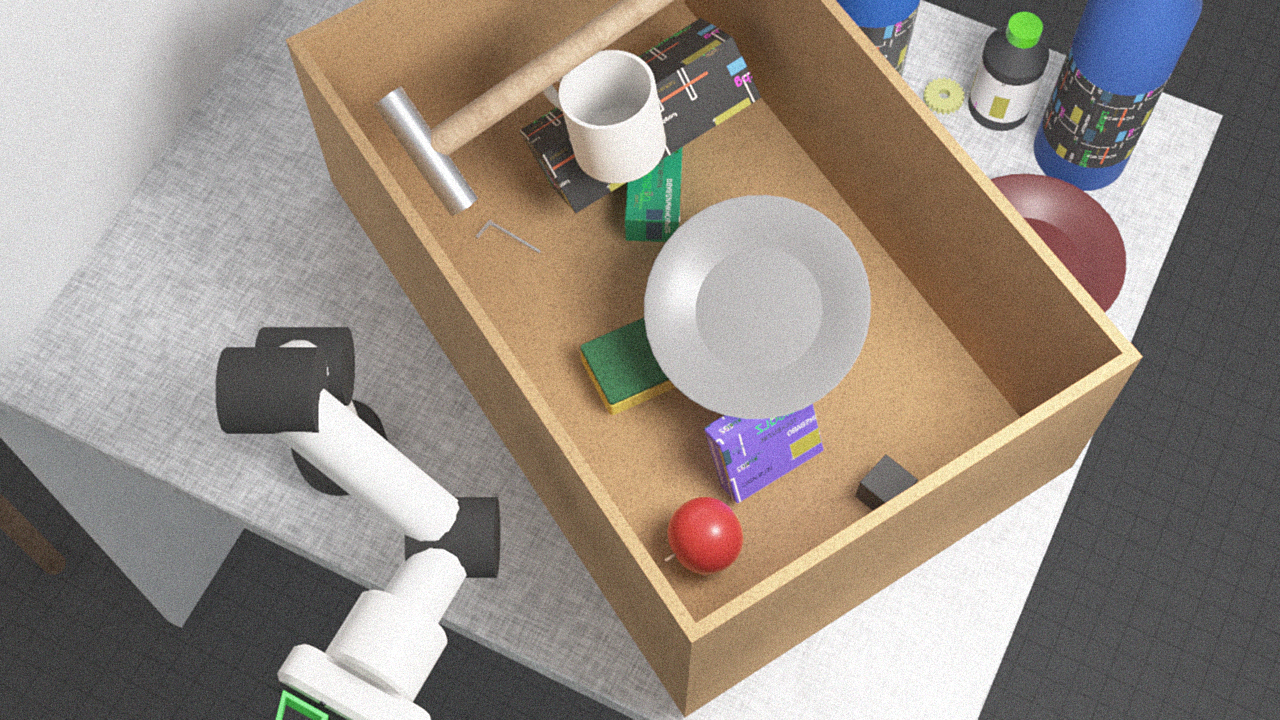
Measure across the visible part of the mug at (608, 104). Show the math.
Actual size ≈ 10.6 cm
Edges: (587, 61), (643, 175)
Size in the image = √((643 - 587)² + (175 - 61)²) = 127 px
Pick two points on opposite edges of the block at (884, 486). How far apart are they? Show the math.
Actual size ≈ 4.4 cm
Edges: (867, 505), (902, 467)
Size in the image = √((902 - 867)² + (505 - 467)²) = 52 px
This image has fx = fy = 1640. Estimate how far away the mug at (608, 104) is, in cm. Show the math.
Depth = focal length · actual size / size in the image = 1640 · 10.6 / 127 = 136.9 cm
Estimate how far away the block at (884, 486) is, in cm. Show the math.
Depth = focal length · actual size / size in the image = 1640 · 4.4 / 52 = 138.8 cm
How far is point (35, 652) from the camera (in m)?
2.060
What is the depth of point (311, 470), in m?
1.378
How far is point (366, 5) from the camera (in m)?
1.357
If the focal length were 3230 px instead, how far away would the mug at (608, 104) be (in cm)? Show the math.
Depth = focal length · actual size / size in the image = 3230 · 10.6 / 127 = 269.6 cm
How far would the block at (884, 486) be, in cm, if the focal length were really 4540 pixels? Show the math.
Depth = focal length · actual size / size in the image = 4540 · 4.4 / 52 = 384.2 cm
